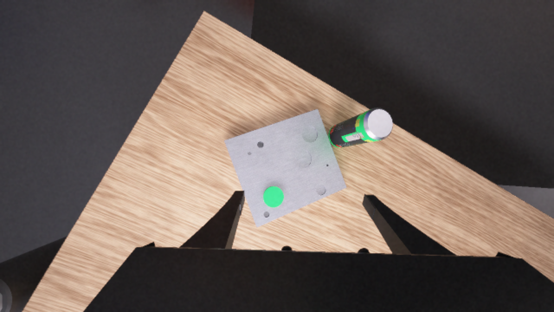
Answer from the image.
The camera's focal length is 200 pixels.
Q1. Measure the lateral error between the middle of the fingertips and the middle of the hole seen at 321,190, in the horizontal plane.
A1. 12 centimeters

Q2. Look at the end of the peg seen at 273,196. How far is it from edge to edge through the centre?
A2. 4 centimeters

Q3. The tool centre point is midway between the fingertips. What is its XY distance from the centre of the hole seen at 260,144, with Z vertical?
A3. 7 centimeters

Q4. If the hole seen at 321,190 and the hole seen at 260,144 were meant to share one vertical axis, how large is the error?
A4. 16 centimeters

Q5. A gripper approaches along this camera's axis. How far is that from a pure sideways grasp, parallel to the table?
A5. 78 degrees

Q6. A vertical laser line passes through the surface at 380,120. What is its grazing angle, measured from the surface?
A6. 90 degrees

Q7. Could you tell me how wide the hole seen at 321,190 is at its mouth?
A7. 2 centimeters

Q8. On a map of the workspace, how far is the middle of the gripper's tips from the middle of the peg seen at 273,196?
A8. 4 centimeters

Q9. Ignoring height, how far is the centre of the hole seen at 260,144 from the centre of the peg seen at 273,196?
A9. 11 centimeters

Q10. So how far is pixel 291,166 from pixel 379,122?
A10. 18 centimeters

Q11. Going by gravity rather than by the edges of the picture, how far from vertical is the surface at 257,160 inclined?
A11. 90 degrees

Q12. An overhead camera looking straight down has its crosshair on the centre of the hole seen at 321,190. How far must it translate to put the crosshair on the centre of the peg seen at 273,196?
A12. 10 centimeters

